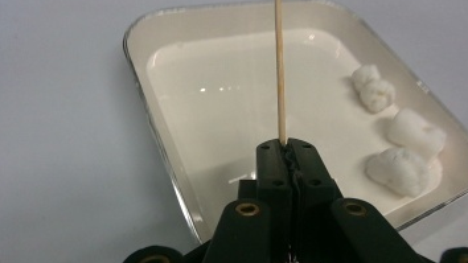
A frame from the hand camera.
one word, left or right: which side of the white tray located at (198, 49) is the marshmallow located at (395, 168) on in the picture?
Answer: right
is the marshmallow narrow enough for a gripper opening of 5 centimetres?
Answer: yes
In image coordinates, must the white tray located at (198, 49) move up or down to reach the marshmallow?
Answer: down
